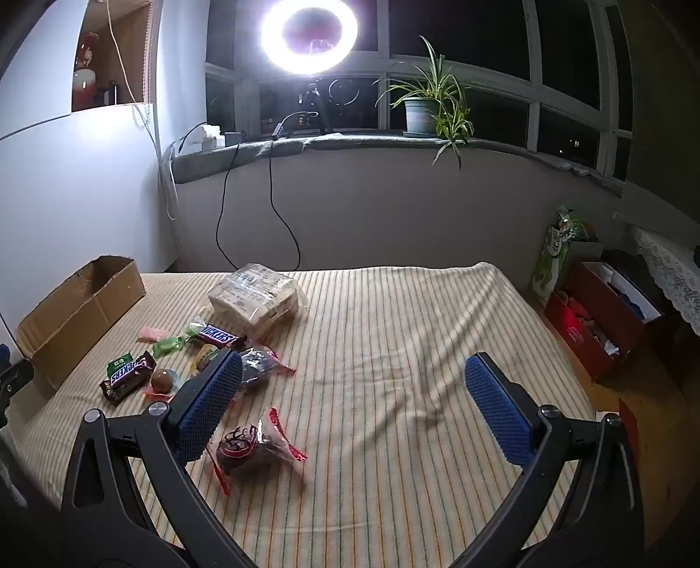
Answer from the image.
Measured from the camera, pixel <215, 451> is 15 centimeters away.
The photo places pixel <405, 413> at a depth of 20 centimeters.
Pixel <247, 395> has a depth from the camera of 22 centimeters.
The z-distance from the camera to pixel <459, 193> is 63 centimeters.
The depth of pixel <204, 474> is 14 centimeters.
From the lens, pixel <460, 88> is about 50 centimeters away.
